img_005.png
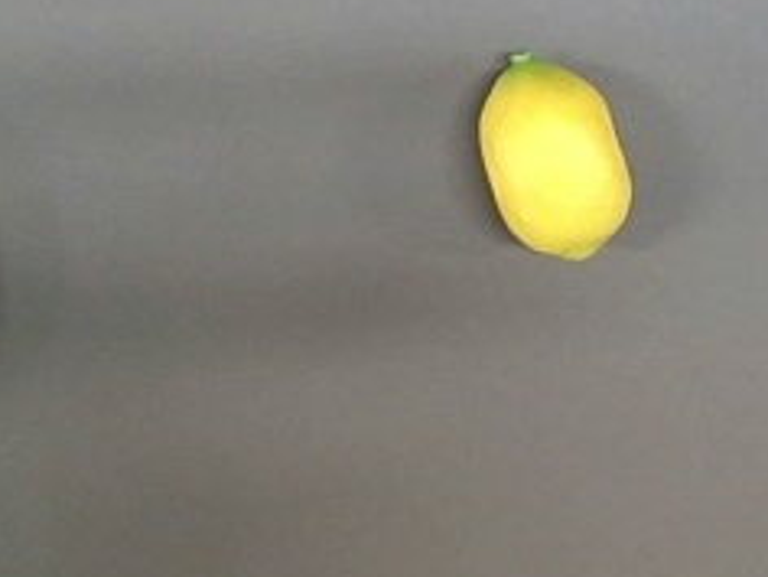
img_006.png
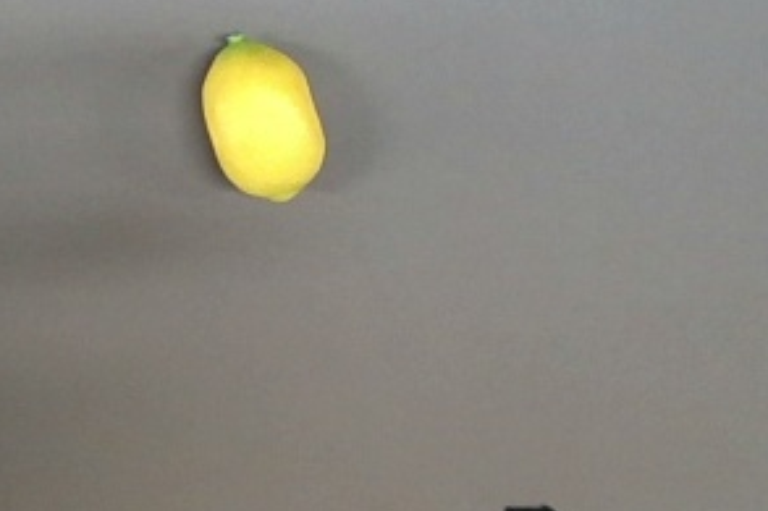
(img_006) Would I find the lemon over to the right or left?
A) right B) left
B
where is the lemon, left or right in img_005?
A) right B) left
A
